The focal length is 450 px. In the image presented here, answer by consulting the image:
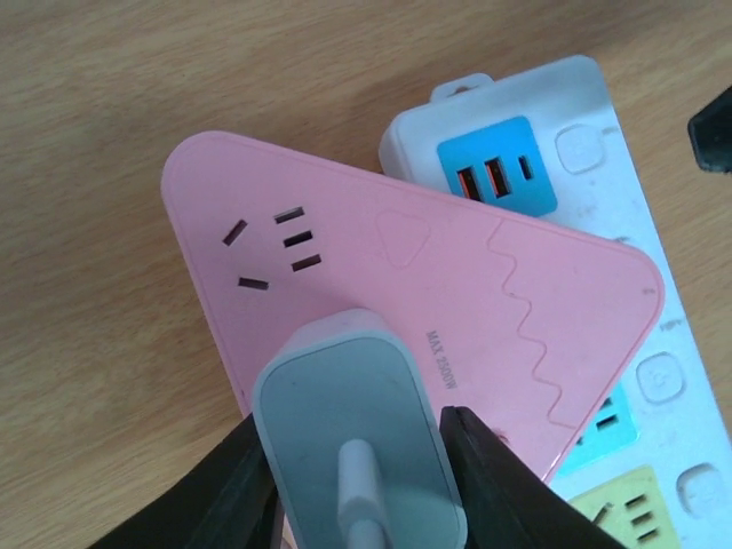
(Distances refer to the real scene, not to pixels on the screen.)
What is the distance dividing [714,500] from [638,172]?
126 mm

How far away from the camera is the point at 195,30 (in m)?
0.164

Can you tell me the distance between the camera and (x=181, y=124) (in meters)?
0.163

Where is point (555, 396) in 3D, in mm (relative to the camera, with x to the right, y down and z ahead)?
(50, 32, 116)

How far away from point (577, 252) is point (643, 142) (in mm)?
109

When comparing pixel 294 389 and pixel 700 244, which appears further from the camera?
pixel 700 244

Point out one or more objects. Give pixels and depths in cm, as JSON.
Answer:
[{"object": "white plug", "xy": [356, 424], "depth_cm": 7.1}]

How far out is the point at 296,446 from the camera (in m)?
0.070

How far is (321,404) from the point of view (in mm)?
71

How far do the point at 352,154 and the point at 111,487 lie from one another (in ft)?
0.486

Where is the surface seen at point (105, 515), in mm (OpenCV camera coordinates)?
(-90, 86, 155)

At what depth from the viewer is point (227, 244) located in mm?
109

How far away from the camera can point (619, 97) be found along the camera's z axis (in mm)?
188

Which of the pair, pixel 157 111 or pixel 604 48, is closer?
pixel 157 111

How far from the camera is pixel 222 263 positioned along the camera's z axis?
0.108 meters

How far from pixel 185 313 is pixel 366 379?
0.111m

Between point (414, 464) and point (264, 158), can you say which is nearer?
point (414, 464)

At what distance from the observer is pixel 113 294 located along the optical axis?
158 millimetres
